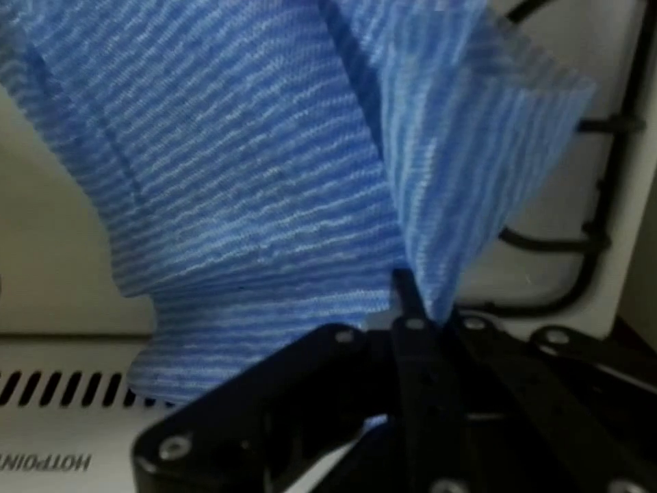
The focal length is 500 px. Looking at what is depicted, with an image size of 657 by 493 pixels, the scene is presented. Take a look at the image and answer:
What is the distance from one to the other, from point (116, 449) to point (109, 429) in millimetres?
12

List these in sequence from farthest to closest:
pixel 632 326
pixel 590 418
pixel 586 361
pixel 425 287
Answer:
pixel 632 326 → pixel 425 287 → pixel 586 361 → pixel 590 418

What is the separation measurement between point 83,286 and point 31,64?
0.388ft

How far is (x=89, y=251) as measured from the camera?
270 millimetres

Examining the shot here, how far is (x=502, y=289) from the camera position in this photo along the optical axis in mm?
289

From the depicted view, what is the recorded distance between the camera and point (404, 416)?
0.09 m

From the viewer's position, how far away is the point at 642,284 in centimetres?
37.8

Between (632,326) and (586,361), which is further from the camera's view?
(632,326)

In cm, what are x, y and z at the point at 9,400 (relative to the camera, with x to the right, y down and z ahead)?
(-16.3, 7.9, 25.4)

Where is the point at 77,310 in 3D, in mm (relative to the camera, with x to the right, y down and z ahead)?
(-143, 36, 283)

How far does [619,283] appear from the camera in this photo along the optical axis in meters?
0.28

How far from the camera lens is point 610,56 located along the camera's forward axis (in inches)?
9.46

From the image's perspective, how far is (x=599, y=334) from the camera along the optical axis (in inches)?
11.67

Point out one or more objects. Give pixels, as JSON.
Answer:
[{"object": "striped blue fabric", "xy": [263, 177]}]

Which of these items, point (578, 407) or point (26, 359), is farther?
point (26, 359)

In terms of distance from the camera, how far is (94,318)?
0.936ft

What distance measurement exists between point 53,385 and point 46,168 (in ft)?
0.38

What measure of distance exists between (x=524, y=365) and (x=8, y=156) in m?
0.26
